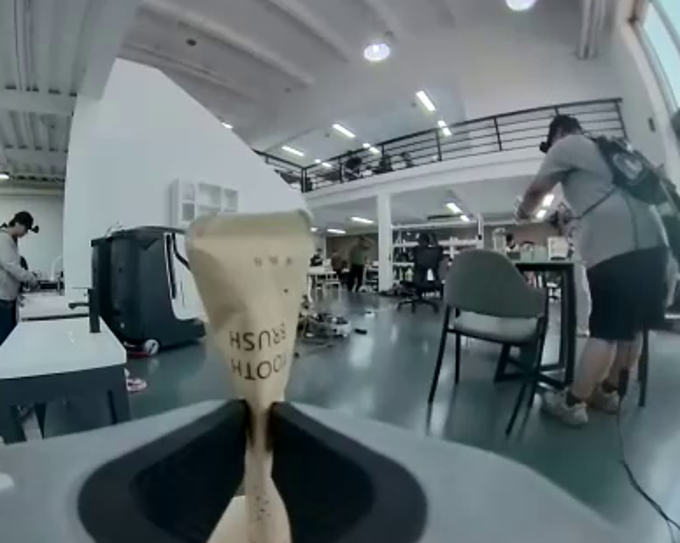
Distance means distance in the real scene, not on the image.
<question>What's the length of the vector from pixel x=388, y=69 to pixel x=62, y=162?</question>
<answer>24.7 ft</answer>
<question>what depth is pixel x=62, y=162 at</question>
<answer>7.8 ft</answer>
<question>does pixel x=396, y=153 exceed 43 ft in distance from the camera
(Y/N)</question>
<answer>N</answer>
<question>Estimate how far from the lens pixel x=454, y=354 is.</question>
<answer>7.1 ft</answer>
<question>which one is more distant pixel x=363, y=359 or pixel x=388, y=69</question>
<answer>Pixel x=388, y=69</answer>
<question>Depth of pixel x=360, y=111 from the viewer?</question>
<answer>21.9 ft</answer>
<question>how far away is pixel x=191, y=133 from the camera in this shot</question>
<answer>10.1 ft</answer>
